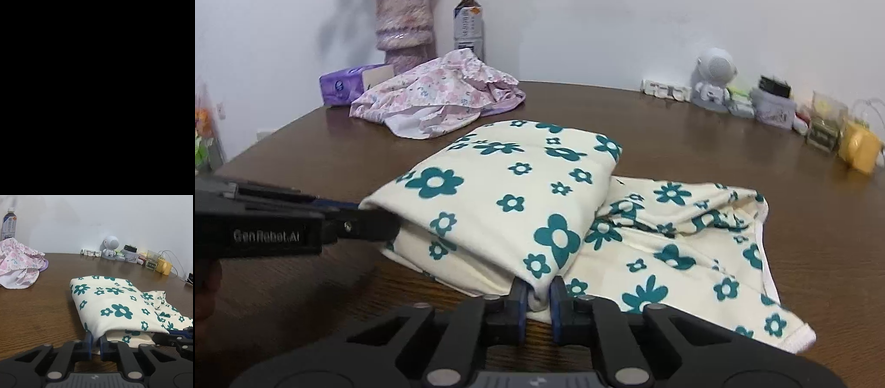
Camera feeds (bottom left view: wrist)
whether the spot at pixel <26, 343> is farther from the viewer than the crumpled pink garment @ <4, 266>
(A) Yes
(B) No
(B) No
whether the brown table @ <13, 317> is farther from the viewer than the spot at pixel <90, 327>
(A) Yes
(B) No
(A) Yes
whether the spot at pixel <19, 229> is farther from the viewer than the spot at pixel <155, 341>
(A) No
(B) Yes
(B) Yes
whether the spot at pixel <103, 273> is farther from the viewer than the spot at pixel <121, 265>
(A) Yes
(B) No
(B) No
If you stretched a string from the brown table @ <13, 317> straight to the crumpled pink garment @ <4, 266>, how long would it be?
(A) 658 millimeters
(B) 1391 millimeters
(C) 311 millimeters
(D) 147 millimeters
(D) 147 millimeters
If you measured straight from the spot at pixel <19, 229> to the spot at pixel <90, 327> with a ruler, what would you get?
(A) 1148 millimeters
(B) 595 millimeters
(B) 595 millimeters
the spot at pixel <64, 304> further than 400 millimeters from cam
(A) Yes
(B) No
(B) No
